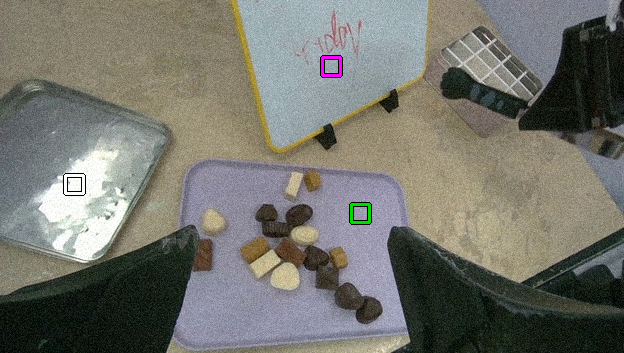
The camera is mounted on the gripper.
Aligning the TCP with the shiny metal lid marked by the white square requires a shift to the left.
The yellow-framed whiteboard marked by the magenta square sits 0.329 metres from the gripper's fingertips.
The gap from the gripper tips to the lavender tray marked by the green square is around 0.309 metres.
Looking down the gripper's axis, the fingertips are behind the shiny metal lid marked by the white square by 0.154 metres.
